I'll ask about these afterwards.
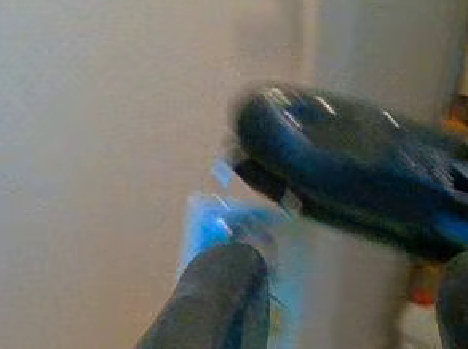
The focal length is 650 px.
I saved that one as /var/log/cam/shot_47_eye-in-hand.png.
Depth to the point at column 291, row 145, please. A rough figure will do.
13 centimetres

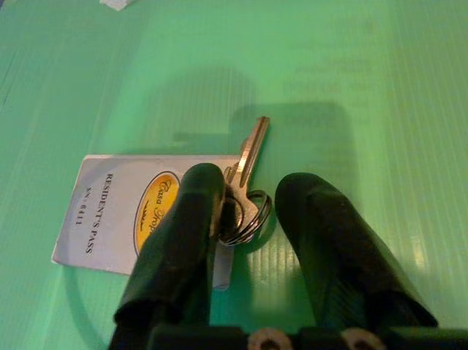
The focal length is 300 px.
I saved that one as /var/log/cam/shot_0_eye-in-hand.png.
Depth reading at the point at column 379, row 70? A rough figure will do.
13 centimetres

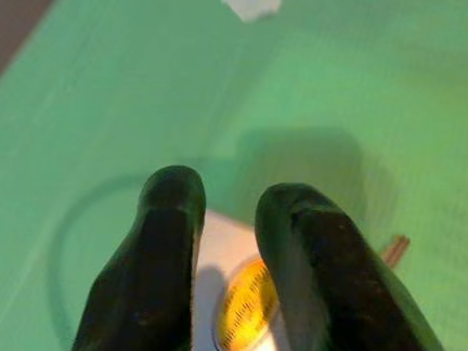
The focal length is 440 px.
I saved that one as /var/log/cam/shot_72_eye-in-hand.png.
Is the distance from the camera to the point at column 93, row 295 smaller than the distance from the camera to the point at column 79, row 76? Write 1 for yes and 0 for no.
1

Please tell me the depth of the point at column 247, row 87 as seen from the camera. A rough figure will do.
19 centimetres

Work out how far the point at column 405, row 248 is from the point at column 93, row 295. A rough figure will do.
11 centimetres

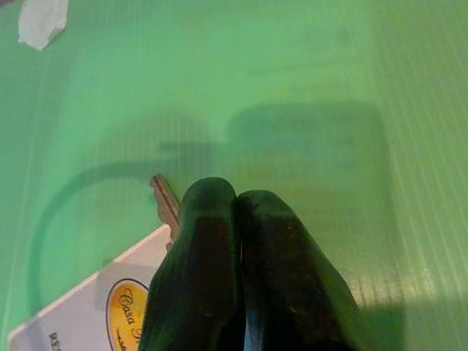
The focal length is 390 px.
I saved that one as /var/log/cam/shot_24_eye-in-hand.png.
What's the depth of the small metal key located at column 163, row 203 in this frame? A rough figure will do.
13 centimetres

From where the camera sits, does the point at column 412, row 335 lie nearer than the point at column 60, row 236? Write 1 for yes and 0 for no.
1

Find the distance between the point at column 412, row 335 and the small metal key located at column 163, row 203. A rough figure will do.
8 centimetres

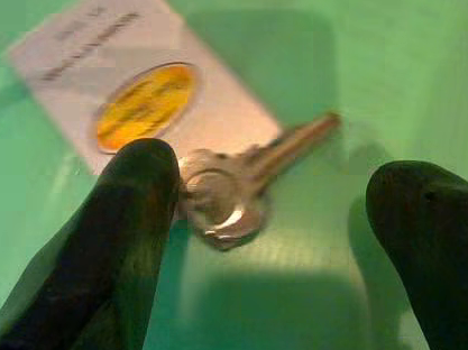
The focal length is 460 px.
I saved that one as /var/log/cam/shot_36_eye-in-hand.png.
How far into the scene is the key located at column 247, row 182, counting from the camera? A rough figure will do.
11 centimetres

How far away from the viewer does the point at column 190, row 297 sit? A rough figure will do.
11 centimetres

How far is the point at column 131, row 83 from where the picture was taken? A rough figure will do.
13 centimetres

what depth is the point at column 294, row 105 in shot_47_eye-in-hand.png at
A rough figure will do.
14 centimetres

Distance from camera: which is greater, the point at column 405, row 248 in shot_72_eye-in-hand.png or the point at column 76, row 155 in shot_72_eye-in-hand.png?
the point at column 76, row 155 in shot_72_eye-in-hand.png

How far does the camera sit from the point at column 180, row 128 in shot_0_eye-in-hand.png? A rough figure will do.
14 centimetres

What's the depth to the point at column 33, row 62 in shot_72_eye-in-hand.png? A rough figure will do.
21 centimetres

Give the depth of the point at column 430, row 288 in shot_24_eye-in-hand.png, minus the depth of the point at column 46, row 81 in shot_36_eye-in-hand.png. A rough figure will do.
-3 centimetres

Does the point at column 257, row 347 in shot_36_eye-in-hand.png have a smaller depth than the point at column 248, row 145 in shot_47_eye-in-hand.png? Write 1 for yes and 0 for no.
1

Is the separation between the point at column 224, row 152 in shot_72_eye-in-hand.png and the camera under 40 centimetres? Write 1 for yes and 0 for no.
1

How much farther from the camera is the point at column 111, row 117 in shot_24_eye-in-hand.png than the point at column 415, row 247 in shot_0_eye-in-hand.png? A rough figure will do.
6 centimetres

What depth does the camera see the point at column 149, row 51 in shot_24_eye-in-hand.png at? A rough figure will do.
17 centimetres

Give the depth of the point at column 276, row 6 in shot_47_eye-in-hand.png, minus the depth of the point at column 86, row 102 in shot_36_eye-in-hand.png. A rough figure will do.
72 centimetres

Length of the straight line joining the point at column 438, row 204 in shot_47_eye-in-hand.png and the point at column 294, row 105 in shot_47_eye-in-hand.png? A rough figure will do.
4 centimetres

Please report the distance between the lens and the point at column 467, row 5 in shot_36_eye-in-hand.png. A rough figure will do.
13 centimetres

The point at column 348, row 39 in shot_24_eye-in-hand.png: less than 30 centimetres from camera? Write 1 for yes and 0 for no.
1

